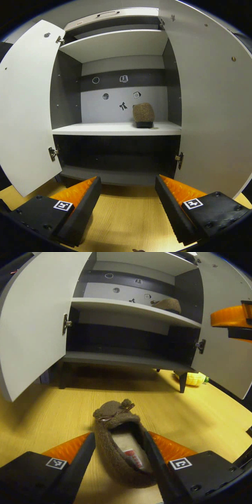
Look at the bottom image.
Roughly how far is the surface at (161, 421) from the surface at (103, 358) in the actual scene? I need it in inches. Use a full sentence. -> Between the surface at (161, 421) and the surface at (103, 358), the distance is 10.6 inches.
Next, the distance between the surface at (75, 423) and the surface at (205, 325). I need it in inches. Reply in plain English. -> Straight-line distance, the surface at (75, 423) to the surface at (205, 325): 21.5 inches.
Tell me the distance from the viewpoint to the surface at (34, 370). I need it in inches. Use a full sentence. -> The surface at (34, 370) is at a depth of 6.3 inches.
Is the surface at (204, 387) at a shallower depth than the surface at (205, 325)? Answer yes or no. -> no
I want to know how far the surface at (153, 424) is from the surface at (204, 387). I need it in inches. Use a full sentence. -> In the real scene, the surface at (153, 424) and the surface at (204, 387) are separated by 19.2 inches, point to point.
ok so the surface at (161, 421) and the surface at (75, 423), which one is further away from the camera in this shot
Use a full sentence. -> In terms of distance to the camera, between the surface at (161, 421) and the surface at (75, 423) the larger belongs to the surface at (161, 421).
